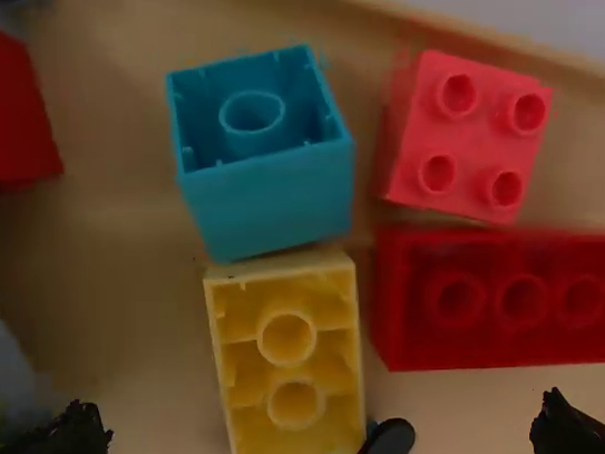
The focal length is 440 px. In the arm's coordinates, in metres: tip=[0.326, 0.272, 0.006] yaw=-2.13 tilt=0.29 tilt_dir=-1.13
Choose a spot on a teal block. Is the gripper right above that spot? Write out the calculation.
Teal block: at (262, 187)
Spot straight below the gripper: (306, 403)
Gap right in the picture ≈ -0.009 m
Gap up in the picture ≈ 0.052 m
Picture right, in the arm's axes = (cos(yaw), sin(yaw)) = (cos(-2.13), sin(-2.13)) = (-0.531, -0.848)
Picture up, in the arm's axes = (-sin(yaw), cos(yaw)) = (0.848, -0.531)
Move = gap right × picture right + gap up × picture up = -0.009 × (-0.531, -0.848) + 0.052 × (0.848, -0.531) = (0.049, -0.020) m
New position = tip + move = (0.326, 0.272) + (0.049, -0.020) = (0.375, 0.252) m
Length of the move = √(0.049² + (-0.020)²) = 0.053 m
Lined up (within 0.02 m)? 0.053 ≥ 0.02, so no
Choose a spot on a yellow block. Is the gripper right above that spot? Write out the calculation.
Yellow block: at (285, 359)
Spot straight below the gripper: (306, 403)
Gap right in the picture ≈ -0.004 m
Gap up in the picture ≈ 0.013 m
Picture right, in the arm's axes = (cos(yaw), sin(yaw)) = (cos(-2.13), sin(-2.13)) = (-0.531, -0.848)
Picture up, in the arm's axes = (-sin(yaw), cos(yaw)) = (0.848, -0.531)
Move = gap right × picture right + gap up × picture up = -0.004 × (-0.531, -0.848) + 0.013 × (0.848, -0.531) = (0.013, -0.004) m
New position = tip + move = (0.326, 0.272) + (0.013, -0.004) = (0.339, 0.268) m
Length of the move = √(0.013² + (-0.004)²) = 0.014 m
Lined up (within 0.02 m)? 0.014 < 0.02, so yes
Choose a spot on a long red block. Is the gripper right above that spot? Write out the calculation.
Long red block: at (515, 300)
Spot straight below the gripper: (306, 403)
Gap right in the picture ≈ 0.053 m
Gap up in the picture ≈ 0.023 m
Picture right, in the arm's axes = (cos(yaw), sin(yaw)) = (cos(-2.13), sin(-2.13)) = (-0.531, -0.848)
Picture up, in the arm's axes = (-sin(yaw), cos(yaw)) = (0.848, -0.531)
Move = gap right × picture right + gap up × picture up = 0.053 × (-0.531, -0.848) + 0.023 × (0.848, -0.531) = (-0.009, -0.057) m
New position = tip + move = (0.326, 0.272) + (-0.009, -0.057) = (0.317, 0.215) m
Length of the move = √((-0.009)² + (-0.057)²) = 0.058 m
Lined up (within 0.02 m)? 0.058 ≥ 0.02, so no
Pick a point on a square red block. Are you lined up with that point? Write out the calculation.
Square red block: at (466, 138)
Spot straight below the gripper: (306, 403)
Gap right in the picture ≈ 0.037 m
Gap up in the picture ≈ 0.062 m
Picture right, in the arm's axes = (cos(yaw), sin(yaw)) = (cos(-2.13), sin(-2.13)) = (-0.531, -0.848)
Picture up, in the arm's axes = (-sin(yaw), cos(yaw)) = (0.848, -0.531)
Move = gap right × picture right + gap up × picture up = 0.037 × (-0.531, -0.848) + 0.062 × (0.848, -0.531) = (0.033, -0.064) m
New position = tip + move = (0.326, 0.272) + (0.033, -0.064) = (0.359, 0.208) m
Length of the move = √(0.033² + (-0.064)²) = 0.072 m
Lined up (within 0.02 m)? 0.072 ≥ 0.02, so no
